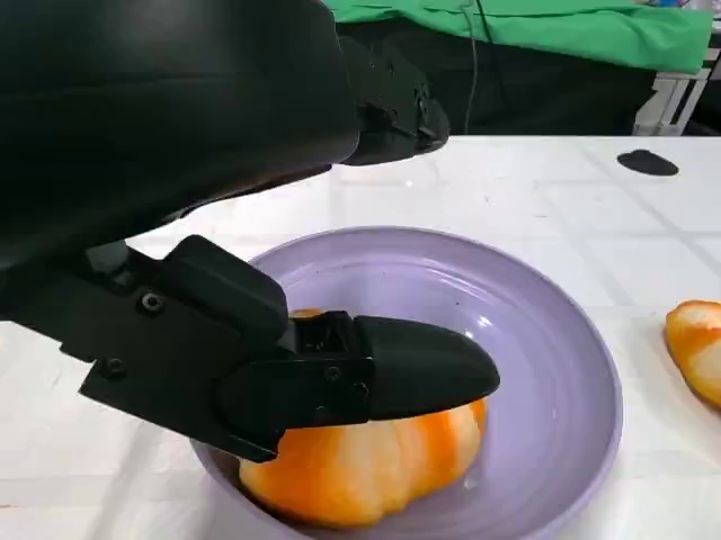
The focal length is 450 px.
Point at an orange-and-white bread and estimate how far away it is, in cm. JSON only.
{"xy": [372, 467], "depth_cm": 14.7}
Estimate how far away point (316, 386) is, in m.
0.102
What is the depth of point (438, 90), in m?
0.663
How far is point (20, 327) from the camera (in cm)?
24.7
